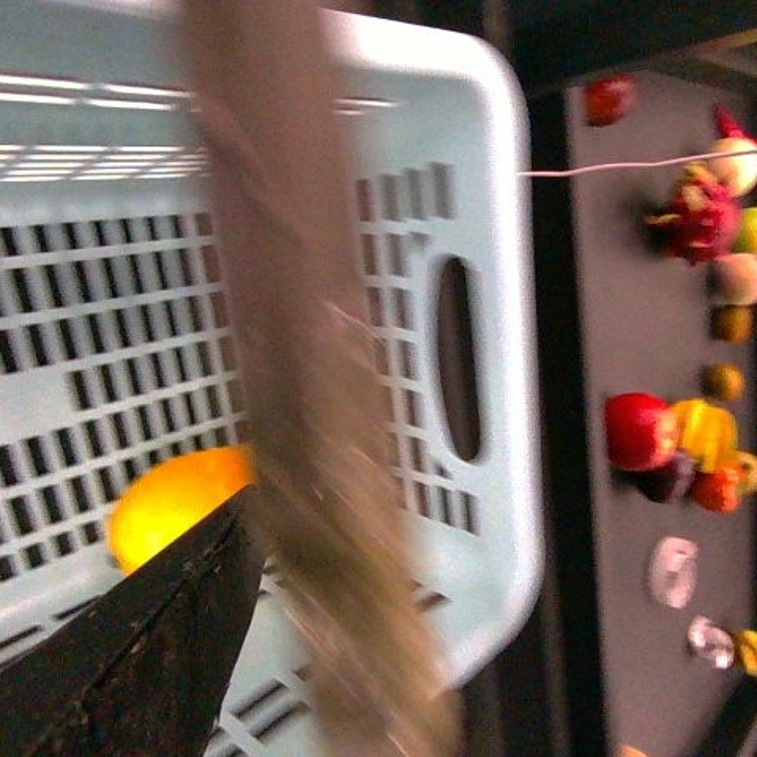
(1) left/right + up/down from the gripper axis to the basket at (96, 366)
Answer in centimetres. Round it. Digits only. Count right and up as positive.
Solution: -21, -9
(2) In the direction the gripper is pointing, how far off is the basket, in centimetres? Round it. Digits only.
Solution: 22
